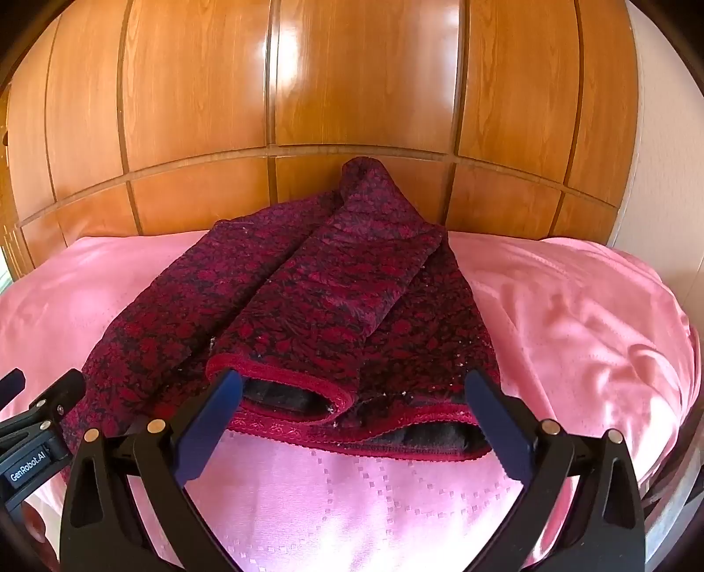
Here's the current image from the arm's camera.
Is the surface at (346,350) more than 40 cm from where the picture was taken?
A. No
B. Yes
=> A
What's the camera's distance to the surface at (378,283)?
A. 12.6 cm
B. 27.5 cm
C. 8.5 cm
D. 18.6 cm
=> B
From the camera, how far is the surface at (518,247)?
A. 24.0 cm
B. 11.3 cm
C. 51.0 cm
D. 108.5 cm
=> C
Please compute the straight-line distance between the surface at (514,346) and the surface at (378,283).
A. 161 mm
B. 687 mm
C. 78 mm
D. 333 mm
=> A
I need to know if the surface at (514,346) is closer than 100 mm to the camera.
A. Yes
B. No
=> B
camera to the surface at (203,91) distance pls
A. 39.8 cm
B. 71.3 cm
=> A
